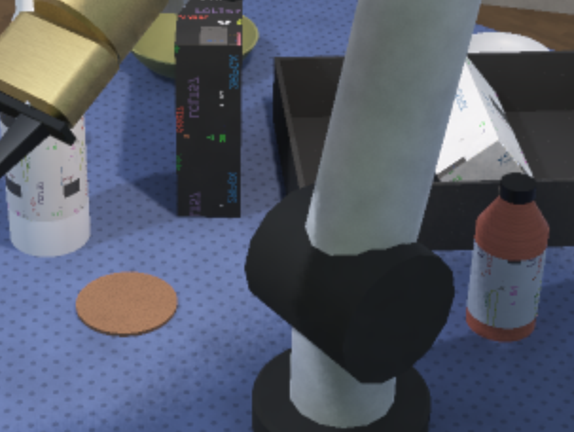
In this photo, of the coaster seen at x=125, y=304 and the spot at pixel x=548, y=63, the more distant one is the spot at pixel x=548, y=63.
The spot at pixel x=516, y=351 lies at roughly 1.3 meters from the camera.
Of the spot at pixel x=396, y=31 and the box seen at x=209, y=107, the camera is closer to the spot at pixel x=396, y=31.
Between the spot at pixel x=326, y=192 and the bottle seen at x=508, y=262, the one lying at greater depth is the bottle seen at x=508, y=262.
